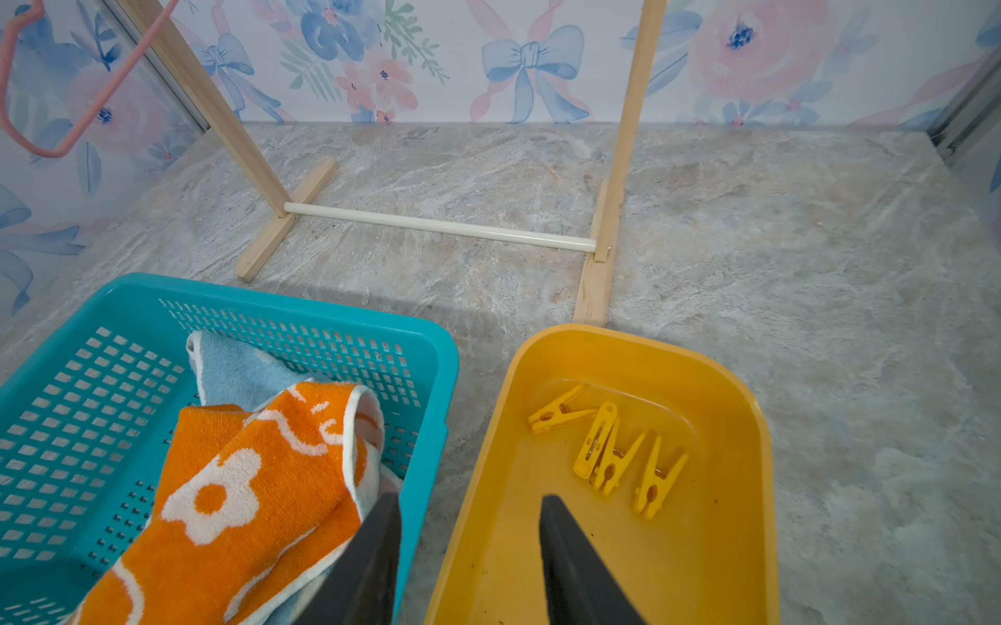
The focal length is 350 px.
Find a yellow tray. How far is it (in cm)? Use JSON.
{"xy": [542, 346], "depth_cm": 28.2}
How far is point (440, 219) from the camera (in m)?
0.465
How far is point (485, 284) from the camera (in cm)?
39.8
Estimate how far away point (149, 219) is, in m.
0.567
